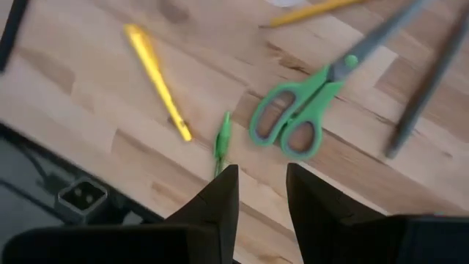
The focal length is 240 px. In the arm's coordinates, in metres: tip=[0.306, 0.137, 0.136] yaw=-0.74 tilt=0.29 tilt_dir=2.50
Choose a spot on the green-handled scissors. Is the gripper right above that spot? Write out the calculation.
Green-handled scissors: at (315, 92)
Spot straight below the gripper: (291, 101)
Offset right in the image ≈ 0.021 m
Offset up in the image ≈ 0.011 m
Image right, in the arm's axes = (cos(yaw), sin(yaw)) = (cos(-0.74), sin(-0.74)) = (0.738, -0.674)
Image up, in the arm's axes = (-sin(yaw), cos(yaw)) = (0.674, 0.738)
Move = offset right * image right + offset up * image up = 0.021 * (0.738, -0.674) + 0.011 * (0.674, 0.738) = (0.023, -0.006) m
Goal = tip + move = (0.306, 0.137) + (0.023, -0.006) = (0.329, 0.131) m
Distance to move = sqrt(0.023^2 + (-0.006)^2) = 0.024 m
Lined up (within 0.02 m)? 0.024 >= 0.02, so no
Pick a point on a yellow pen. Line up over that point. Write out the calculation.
Yellow pen: at (306, 14)
Spot straight below the gripper: (291, 101)
Offset right in the image ≈ 0.006 m
Offset up in the image ≈ 0.077 m
Image right, in the arm's axes = (cos(yaw), sin(yaw)) = (cos(-0.74), sin(-0.74)) = (0.738, -0.674)
Image up, in the arm's axes = (-sin(yaw), cos(yaw)) = (0.674, 0.738)
Move = offset right * image right + offset up * image up = 0.006 * (0.738, -0.674) + 0.077 * (0.674, 0.738) = (0.056, 0.053) m
Goal = tip + move = (0.306, 0.137) + (0.056, 0.053) = (0.362, 0.190) m
Distance to move = sqrt(0.056^2 + 0.053^2) = 0.077 m
Already lined up (within 0.02 m)? 0.077 >= 0.02, so no
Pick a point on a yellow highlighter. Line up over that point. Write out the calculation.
Yellow highlighter: at (137, 36)
Spot straight below the gripper: (291, 101)
Offset right in the image ≈ -0.159 m
Offset up in the image ≈ 0.059 m
Image right, in the arm's axes = (cos(yaw), sin(yaw)) = (cos(-0.74), sin(-0.74)) = (0.738, -0.674)
Image up, in the arm's axes = (-sin(yaw), cos(yaw)) = (0.674, 0.738)
Move = offset right * image right + offset up * image up = -0.159 * (0.738, -0.674) + 0.059 * (0.674, 0.738) = (-0.078, 0.151) m
Goal = tip + move = (0.306, 0.137) + (-0.078, 0.151) = (0.228, 0.288) m
Distance to move = sqrt((-0.078)^2 + 0.151^2) = 0.170 m
Already lined up (within 0.02 m)? 0.170 >= 0.02, so no
